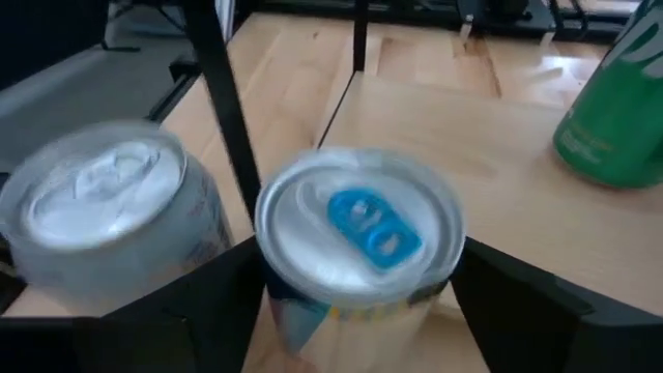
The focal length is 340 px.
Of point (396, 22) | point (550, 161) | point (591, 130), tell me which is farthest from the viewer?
point (396, 22)

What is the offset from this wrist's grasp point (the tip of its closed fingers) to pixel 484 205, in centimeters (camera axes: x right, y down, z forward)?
(8.3, -0.9, 9.2)

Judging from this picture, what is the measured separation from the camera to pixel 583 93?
20.2 centimetres

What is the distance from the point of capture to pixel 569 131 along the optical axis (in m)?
0.211

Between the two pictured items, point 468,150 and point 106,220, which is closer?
point 106,220

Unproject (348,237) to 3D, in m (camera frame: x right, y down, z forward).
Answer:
(0.005, 0.012, 0.082)

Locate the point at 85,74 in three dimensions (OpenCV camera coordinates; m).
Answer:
(-1.337, -0.632, 1.827)

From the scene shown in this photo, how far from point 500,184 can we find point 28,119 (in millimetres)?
2038

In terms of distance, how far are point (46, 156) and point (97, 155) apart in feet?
0.051

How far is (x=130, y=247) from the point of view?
95mm

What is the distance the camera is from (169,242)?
0.342 ft

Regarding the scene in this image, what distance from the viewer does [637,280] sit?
17.1 cm

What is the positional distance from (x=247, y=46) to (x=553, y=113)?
0.345 metres

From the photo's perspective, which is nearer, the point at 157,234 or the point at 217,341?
the point at 217,341

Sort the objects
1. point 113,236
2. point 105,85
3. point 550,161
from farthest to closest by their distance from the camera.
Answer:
point 105,85 → point 550,161 → point 113,236

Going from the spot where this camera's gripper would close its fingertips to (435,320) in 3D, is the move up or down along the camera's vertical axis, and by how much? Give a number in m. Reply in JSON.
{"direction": "down", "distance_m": 0.059}

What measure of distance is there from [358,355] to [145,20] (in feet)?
9.274

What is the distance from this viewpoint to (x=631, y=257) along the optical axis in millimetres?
180

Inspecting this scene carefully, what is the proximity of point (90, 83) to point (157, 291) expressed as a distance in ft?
7.146

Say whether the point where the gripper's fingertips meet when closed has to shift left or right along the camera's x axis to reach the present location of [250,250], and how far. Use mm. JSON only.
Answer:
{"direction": "left", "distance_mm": 32}

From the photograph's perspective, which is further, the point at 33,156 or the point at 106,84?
the point at 106,84

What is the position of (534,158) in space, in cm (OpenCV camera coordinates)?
(14.1, -2.1, 22.9)

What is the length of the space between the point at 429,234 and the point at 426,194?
0.012m

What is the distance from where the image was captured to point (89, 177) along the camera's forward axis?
0.105 metres

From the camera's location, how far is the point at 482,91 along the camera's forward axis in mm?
364

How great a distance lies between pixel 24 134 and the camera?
1.485 m

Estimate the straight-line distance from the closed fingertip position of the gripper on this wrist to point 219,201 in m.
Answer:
0.058
